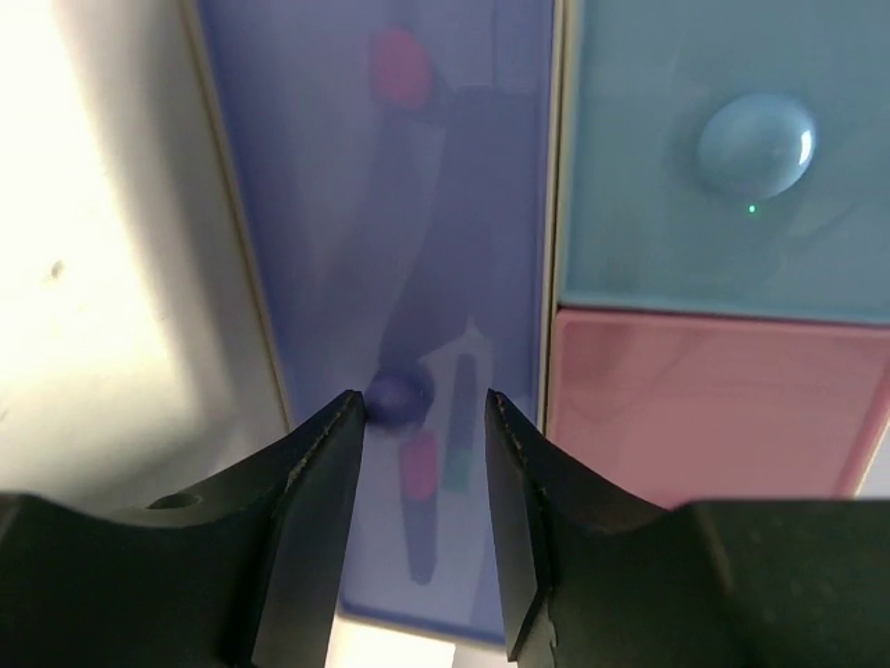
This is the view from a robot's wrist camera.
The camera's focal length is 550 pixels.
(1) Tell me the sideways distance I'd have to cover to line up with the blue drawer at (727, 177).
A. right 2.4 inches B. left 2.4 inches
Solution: A. right 2.4 inches
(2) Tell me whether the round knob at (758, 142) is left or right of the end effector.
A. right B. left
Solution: A. right
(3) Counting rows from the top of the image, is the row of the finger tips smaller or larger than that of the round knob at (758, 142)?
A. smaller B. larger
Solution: B. larger
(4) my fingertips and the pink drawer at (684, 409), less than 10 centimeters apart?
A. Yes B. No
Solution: A. Yes
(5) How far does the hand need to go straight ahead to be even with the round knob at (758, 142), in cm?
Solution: 1.2 centimeters.
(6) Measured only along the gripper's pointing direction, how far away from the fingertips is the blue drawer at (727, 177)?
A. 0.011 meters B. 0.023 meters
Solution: A. 0.011 meters
